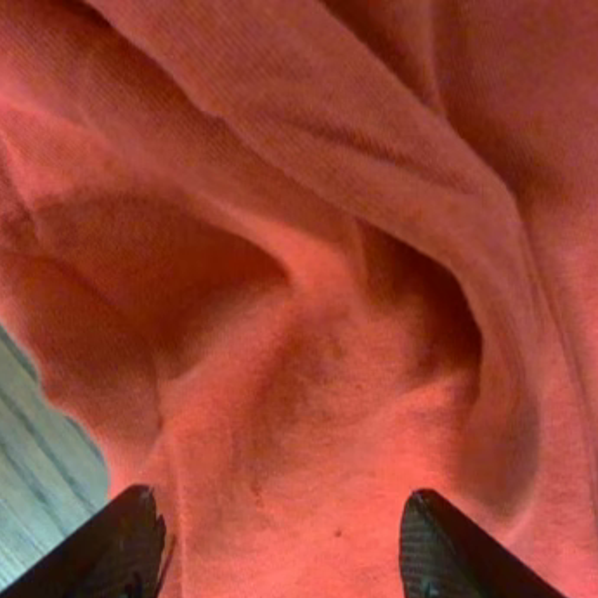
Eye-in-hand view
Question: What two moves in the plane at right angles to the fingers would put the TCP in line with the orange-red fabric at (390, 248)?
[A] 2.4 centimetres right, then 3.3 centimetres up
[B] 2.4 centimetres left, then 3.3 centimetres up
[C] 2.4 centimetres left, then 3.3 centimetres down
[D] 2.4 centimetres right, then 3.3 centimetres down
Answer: [A]

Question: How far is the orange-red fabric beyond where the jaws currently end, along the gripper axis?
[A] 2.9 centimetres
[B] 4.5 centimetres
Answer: [B]

